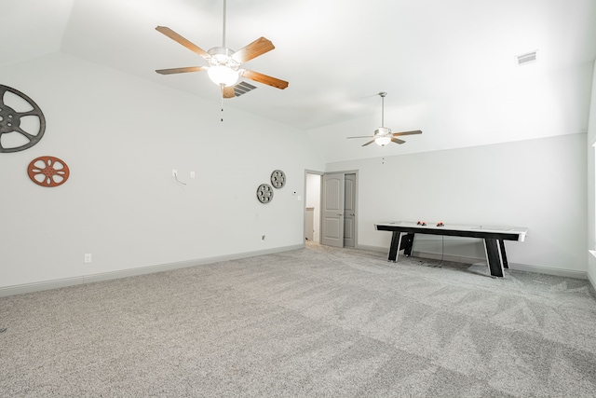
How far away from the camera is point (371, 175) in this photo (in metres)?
7.21

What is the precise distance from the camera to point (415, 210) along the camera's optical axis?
6434mm

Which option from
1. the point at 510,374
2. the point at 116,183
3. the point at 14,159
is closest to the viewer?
the point at 510,374

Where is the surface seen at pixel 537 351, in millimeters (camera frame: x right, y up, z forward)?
(1925, -1226, 2234)

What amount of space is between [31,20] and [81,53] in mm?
947

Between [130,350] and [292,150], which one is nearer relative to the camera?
[130,350]

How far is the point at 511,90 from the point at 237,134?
16.0 feet

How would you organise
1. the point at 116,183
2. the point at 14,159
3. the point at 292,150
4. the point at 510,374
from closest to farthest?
the point at 510,374 < the point at 14,159 < the point at 116,183 < the point at 292,150

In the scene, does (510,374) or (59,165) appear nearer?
(510,374)

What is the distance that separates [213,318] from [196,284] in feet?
4.18

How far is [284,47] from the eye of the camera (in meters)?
3.41

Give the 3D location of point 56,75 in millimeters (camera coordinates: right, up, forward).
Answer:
(-3195, 1625, 3680)

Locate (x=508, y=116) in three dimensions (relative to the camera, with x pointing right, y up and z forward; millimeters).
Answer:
(3671, 1426, 4844)

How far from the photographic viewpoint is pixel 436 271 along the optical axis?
490cm

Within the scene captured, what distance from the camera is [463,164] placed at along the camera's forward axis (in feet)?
18.9

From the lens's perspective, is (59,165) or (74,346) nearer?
(74,346)

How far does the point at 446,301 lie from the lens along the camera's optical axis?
338cm

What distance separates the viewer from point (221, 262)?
5.39 m

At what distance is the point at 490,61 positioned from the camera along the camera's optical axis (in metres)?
3.65

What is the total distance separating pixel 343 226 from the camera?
7.67 meters

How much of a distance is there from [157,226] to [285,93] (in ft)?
10.4

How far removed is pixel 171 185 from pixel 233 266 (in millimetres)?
1783

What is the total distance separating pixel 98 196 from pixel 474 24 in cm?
517
